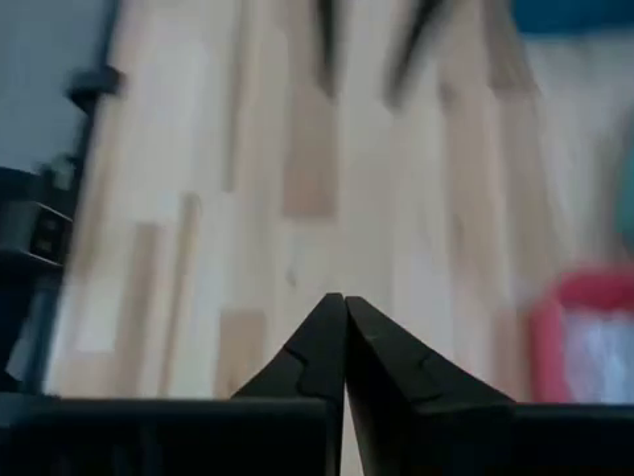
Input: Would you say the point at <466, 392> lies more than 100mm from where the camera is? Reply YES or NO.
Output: NO
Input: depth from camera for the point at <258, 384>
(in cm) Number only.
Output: 6.3
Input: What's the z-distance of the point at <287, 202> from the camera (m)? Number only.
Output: 0.363
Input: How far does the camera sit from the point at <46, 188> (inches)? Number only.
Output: 13.9
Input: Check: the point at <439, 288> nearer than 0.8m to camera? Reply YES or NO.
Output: YES
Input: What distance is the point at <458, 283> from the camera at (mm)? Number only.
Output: 327
